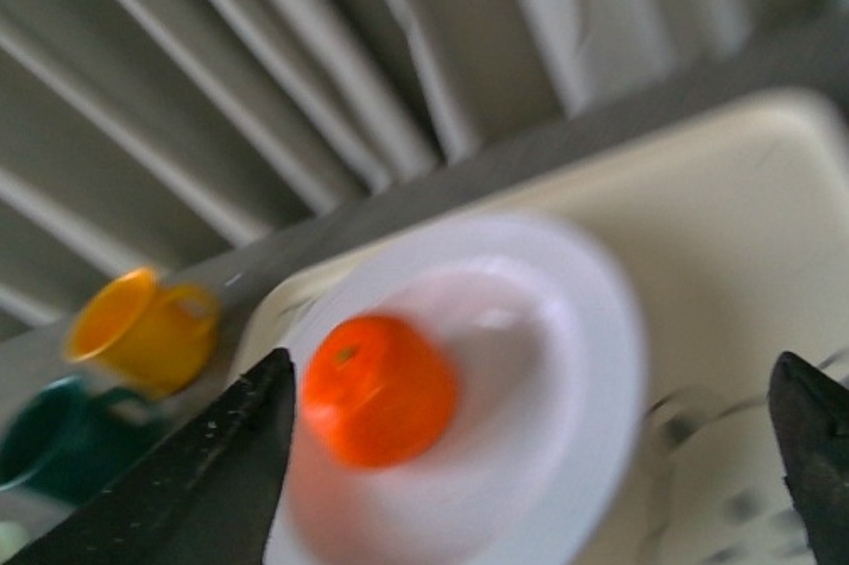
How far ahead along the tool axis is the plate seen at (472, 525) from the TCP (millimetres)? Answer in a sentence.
Along where the gripper points, the separation between its tips and the plate seen at (472, 525) is 110 millimetres.
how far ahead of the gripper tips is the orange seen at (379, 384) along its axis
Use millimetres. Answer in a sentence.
The axial distance from the jaws to the orange seen at (379, 384) is 144 millimetres.
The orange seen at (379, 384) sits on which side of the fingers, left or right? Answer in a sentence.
The side of the gripper that the orange seen at (379, 384) is on is the left.
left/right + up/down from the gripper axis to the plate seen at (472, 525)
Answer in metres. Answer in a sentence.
Aligning the claw with the plate seen at (472, 525) in the tool frame takes 0.011 metres left and 0.192 metres down.
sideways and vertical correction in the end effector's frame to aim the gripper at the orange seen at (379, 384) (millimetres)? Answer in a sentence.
To line the gripper up with the orange seen at (379, 384) in its own frame, it should move 52 millimetres left and 141 millimetres down.
